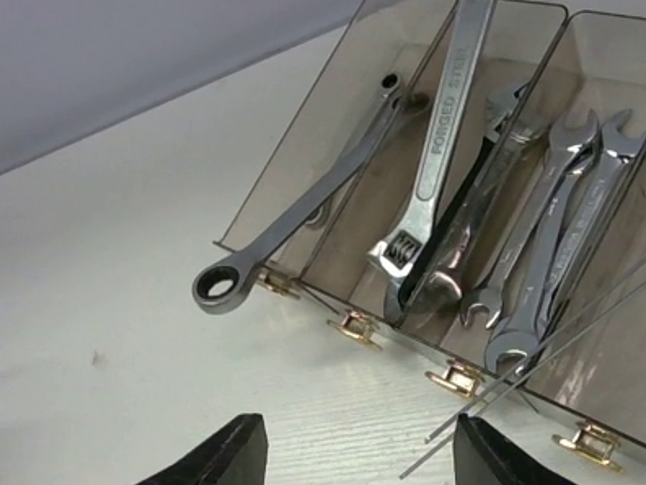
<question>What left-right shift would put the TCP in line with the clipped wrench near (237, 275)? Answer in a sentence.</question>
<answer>The left/right gap between the gripper fingers and the clipped wrench near (237, 275) measures 77 mm left.</answer>
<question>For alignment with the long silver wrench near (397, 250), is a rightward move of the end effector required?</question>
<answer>yep</answer>
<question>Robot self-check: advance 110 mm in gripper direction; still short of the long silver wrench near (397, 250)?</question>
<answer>yep</answer>
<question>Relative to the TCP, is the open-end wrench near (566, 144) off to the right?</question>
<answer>yep</answer>
